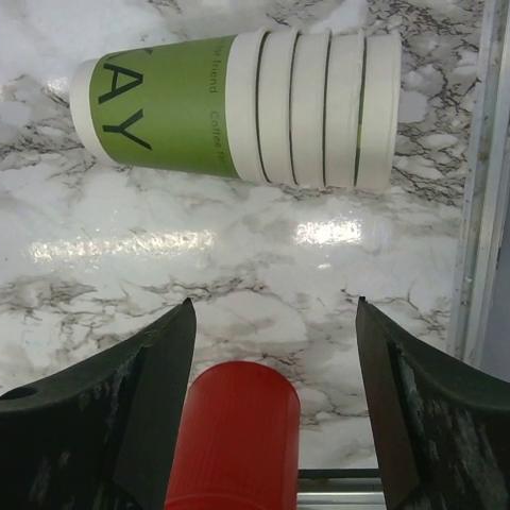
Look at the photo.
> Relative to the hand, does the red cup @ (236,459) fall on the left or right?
left
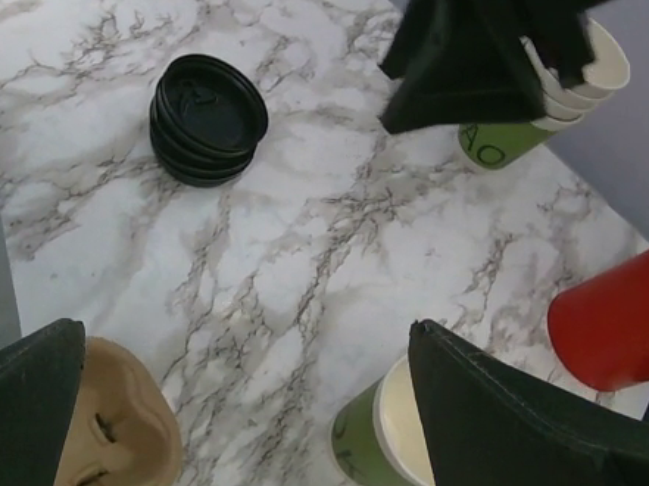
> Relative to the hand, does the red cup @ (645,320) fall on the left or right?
right
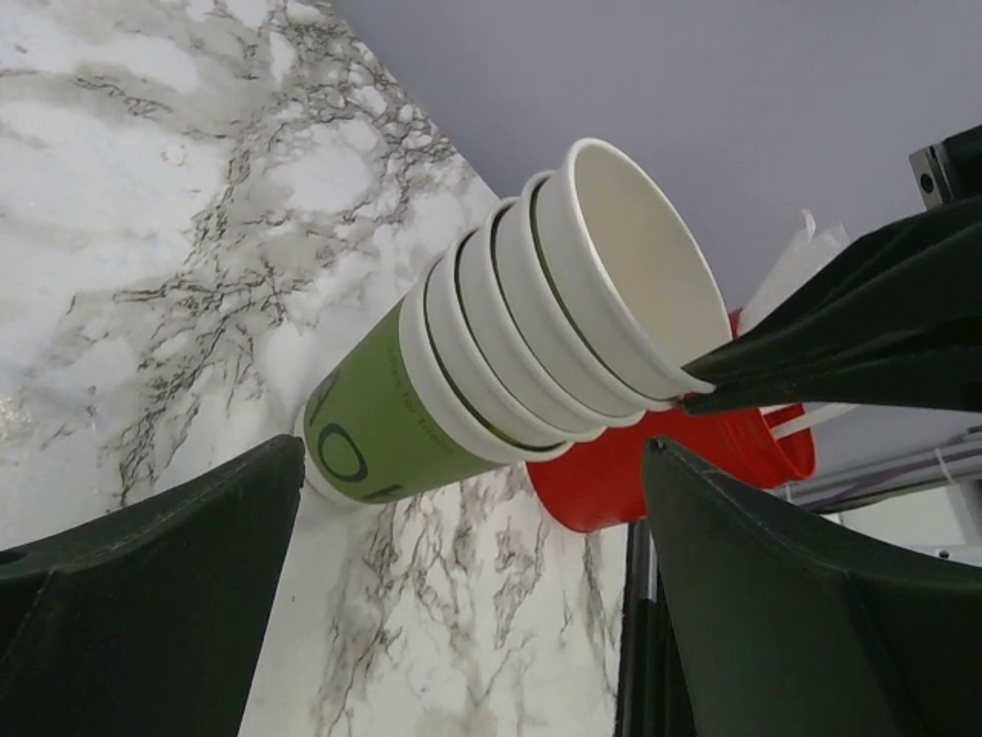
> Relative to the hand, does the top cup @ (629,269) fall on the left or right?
right
